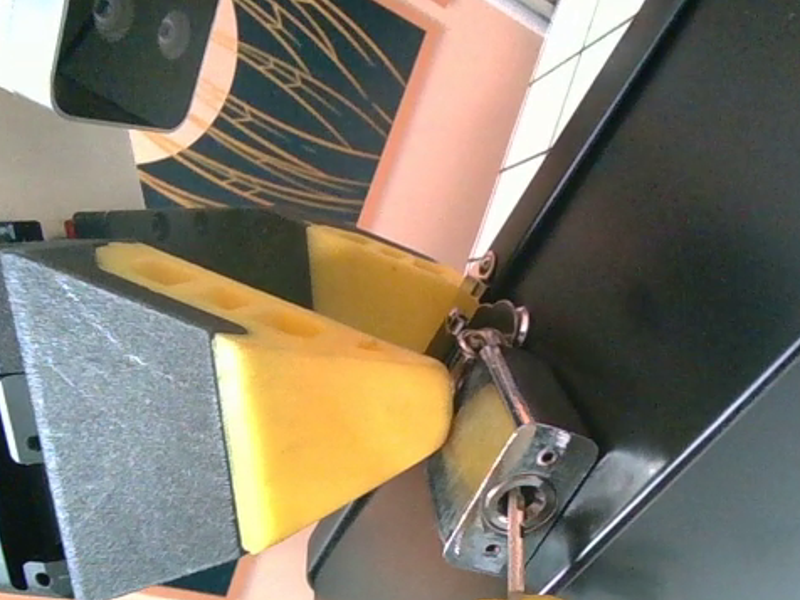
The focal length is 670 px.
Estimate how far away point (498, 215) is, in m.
0.67
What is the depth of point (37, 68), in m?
0.12
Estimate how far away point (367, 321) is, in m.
0.19
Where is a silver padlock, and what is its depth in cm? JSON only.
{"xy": [520, 437], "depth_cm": 10.9}
